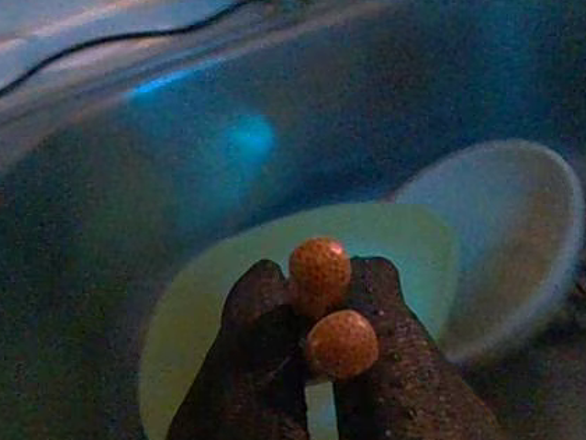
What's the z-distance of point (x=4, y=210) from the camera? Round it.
30 centimetres
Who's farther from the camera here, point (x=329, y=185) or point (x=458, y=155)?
Point (x=329, y=185)
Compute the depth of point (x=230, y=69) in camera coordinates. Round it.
40 centimetres
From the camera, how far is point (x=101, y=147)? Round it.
37 centimetres
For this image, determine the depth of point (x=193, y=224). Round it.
42 centimetres
